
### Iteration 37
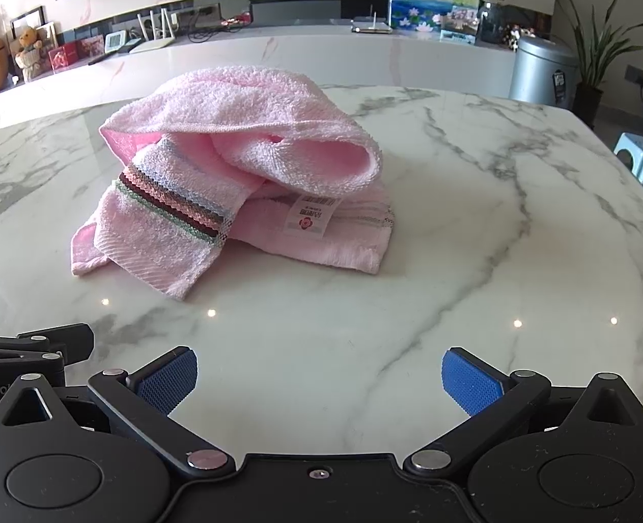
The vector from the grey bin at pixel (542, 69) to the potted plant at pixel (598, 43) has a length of 539 millimetres.

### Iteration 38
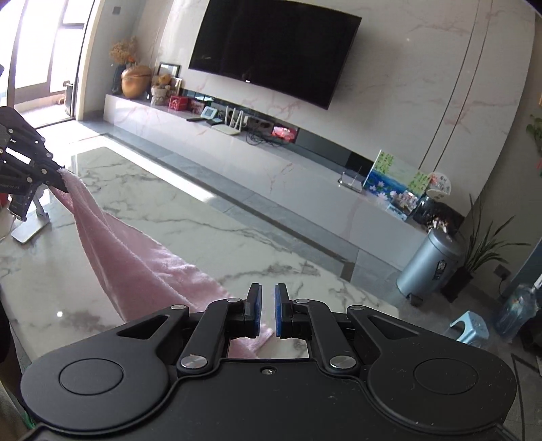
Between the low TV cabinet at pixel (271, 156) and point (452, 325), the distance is 1576 millimetres.
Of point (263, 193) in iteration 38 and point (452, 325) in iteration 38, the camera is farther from point (263, 193) in iteration 38.
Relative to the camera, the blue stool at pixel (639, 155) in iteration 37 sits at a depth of 1008 millimetres.
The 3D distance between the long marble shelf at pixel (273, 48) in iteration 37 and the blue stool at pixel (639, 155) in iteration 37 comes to 1475 millimetres.
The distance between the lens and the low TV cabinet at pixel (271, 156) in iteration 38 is 1577 millimetres.
